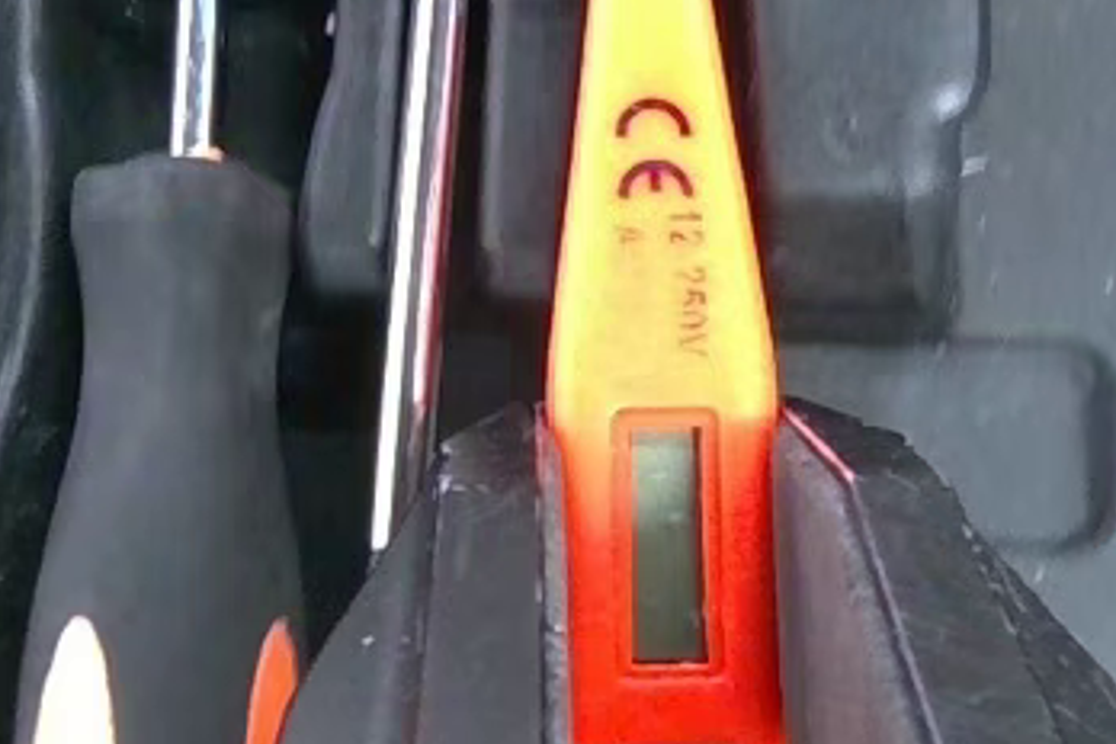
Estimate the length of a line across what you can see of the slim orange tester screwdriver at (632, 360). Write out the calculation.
Actual size ≈ 1.6 cm
Edge pixels: (547, 364), (775, 356)
Size in the image = √((775 − 547)² + (364 − 356)²) = 228 px
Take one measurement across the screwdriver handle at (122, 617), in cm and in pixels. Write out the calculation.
Actual size ≈ 2.0 cm
Edge pixels: (34, 608), (267, 634)
Size in the image = √((267 − 34)² + (634 − 608)²) = 234 px
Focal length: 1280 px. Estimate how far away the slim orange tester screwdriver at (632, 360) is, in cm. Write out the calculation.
Depth = focal length × actual size / size in the image = 1280 × 1.6 / 228 = 9.0 cm
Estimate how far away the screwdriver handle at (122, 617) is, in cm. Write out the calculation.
Depth = focal length × actual size / size in the image = 1280 × 2.0 / 234 = 10.9 cm
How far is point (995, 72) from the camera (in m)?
0.117
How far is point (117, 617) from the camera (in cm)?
10.4
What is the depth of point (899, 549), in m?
0.074
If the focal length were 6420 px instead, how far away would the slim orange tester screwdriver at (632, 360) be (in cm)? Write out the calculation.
Depth = focal length × actual size / size in the image = 6420 × 1.6 / 228 = 45.1 cm
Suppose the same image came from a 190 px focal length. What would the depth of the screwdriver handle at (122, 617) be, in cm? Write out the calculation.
Depth = focal length × actual size / size in the image = 190 × 2.0 / 234 = 1.6 cm
